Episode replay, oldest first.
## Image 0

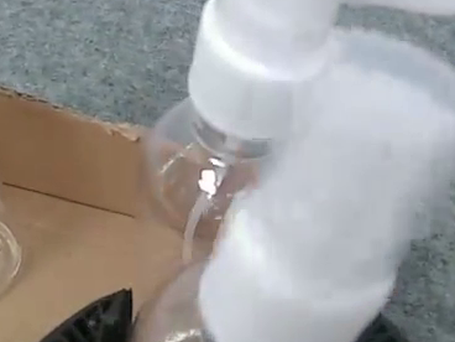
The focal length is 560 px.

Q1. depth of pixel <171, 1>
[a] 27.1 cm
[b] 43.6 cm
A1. b

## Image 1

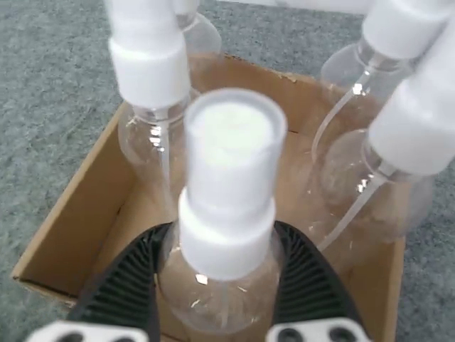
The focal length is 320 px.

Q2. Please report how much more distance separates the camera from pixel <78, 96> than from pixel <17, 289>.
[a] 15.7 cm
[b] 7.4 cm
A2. b

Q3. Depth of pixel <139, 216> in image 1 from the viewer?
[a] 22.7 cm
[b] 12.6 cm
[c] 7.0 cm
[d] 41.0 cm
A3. a

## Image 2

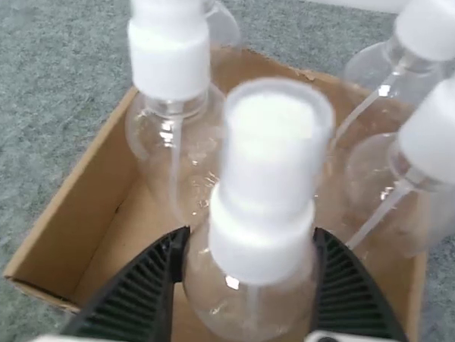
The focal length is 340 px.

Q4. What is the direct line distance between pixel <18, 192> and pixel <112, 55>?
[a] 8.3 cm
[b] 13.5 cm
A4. b

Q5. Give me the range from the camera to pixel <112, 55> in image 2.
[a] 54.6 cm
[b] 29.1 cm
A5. b

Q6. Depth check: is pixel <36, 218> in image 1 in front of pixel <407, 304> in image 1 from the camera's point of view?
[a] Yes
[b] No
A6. b

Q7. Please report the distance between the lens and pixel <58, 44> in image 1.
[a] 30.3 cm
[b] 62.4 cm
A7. a

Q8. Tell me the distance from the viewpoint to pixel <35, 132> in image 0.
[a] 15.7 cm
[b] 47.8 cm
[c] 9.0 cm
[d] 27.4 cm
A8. d

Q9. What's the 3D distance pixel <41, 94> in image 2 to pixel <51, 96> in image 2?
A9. 0.9 cm

